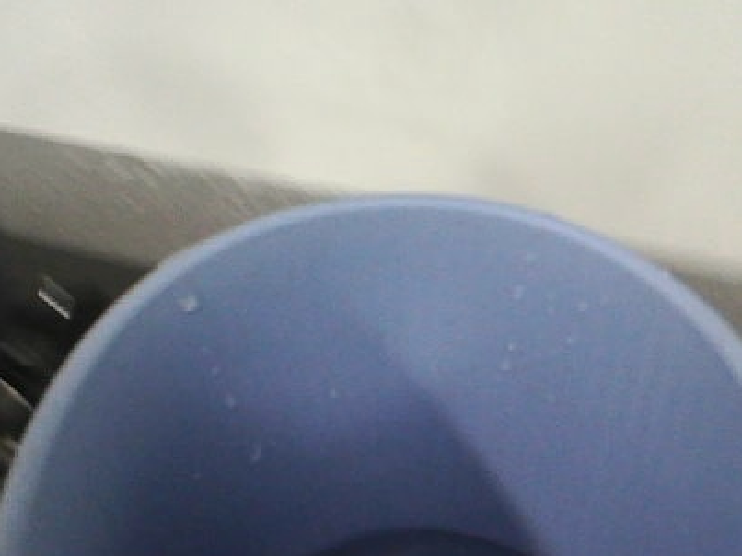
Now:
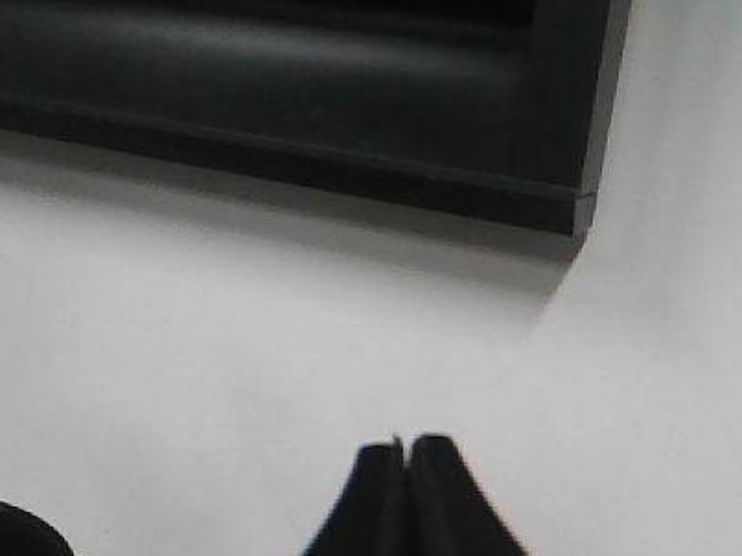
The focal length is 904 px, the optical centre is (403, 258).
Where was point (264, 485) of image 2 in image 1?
[273, 17]
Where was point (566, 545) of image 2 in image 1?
[707, 27]
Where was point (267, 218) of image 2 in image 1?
out of view
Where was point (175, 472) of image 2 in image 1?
[155, 20]
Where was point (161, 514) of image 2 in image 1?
[150, 82]
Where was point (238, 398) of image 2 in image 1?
out of view
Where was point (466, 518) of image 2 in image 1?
on the gripper
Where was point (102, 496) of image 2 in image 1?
[72, 70]
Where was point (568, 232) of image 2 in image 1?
out of view
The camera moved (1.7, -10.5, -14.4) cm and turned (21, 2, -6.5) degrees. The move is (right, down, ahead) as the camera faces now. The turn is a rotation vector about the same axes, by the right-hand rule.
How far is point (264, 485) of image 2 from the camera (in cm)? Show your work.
Match in image 1: (273, 17)
Lens distortion: small
Without the rotation = (273, 17) rotated by (-21, -2, 6.5) degrees = (254, 339)
Disparity in y = 339 − 485 = -146 px
Pixels from centre = 339 − 258 = 81 px
Depth = (focal length × move down − pixels from centre × move ahead) / disparity = (904 × (-10.5) − 81 × (-14.4)) / (-146) = (-9492 − (-1166.4)) / (-146) = -8325.6 / (-146) = 57.0 cm
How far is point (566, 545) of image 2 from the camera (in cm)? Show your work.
Match in image 1: (707, 27)
Lens distortion: small
Without the rotation = (707, 27) rotated by (-21, -2, 6.5) degrees = (672, 397)
Disparity in y = 397 − 545 = -148 px
Pixels from centre = 397 − 258 = 139 px
Depth = (focal length × move down − pixels from centre × move ahead) / disparity = (904 × (-10.5) − 139 × (-14.4)) / (-148) = (-9492 − (-2001.6)) / (-148) = -7490.4 / (-148) = 50.6 cm
